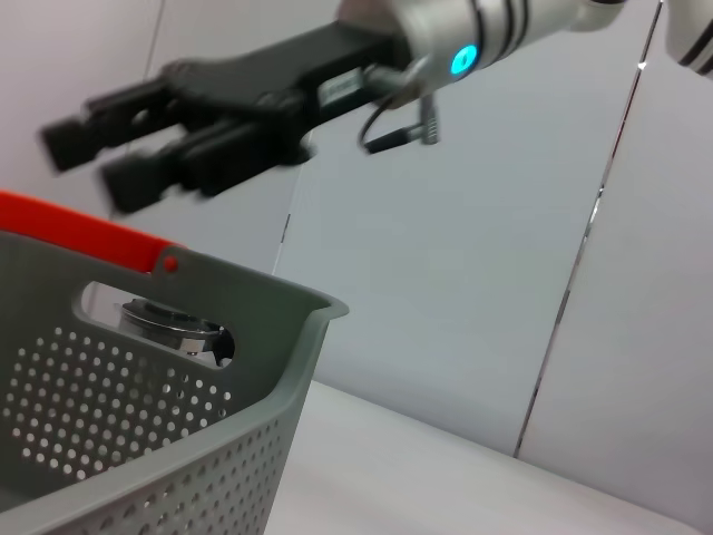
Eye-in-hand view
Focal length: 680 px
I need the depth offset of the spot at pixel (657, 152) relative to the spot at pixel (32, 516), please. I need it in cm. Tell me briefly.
62.7 cm, approximately.
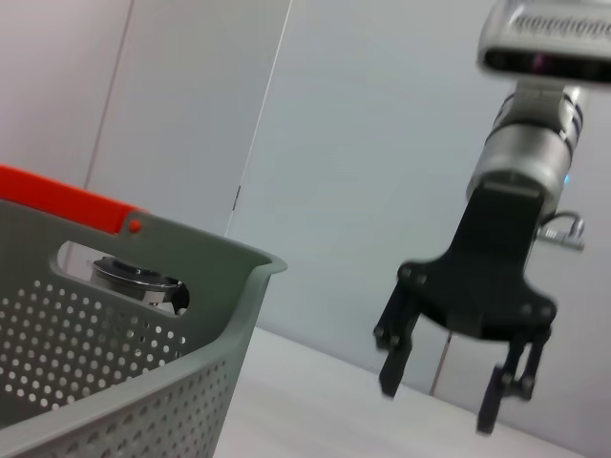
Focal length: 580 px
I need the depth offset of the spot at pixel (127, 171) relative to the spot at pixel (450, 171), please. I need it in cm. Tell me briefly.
-17.9 cm, approximately.
